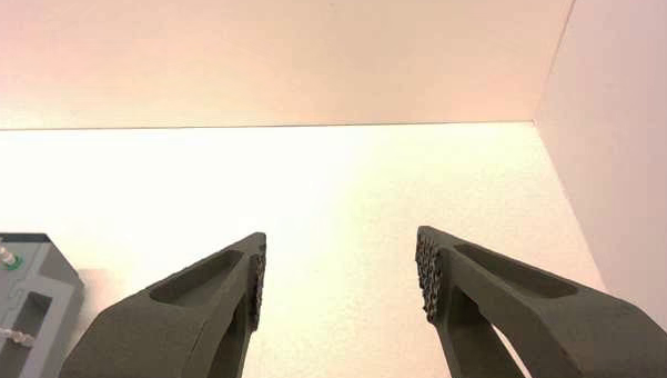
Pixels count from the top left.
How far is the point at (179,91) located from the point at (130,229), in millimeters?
174 millimeters
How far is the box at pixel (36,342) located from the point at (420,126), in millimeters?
454 millimeters
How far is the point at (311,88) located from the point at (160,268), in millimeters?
262 millimeters
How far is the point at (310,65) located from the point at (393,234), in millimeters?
212 millimeters
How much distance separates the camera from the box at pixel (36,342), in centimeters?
34.6 centimeters
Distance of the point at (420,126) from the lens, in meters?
0.592 meters
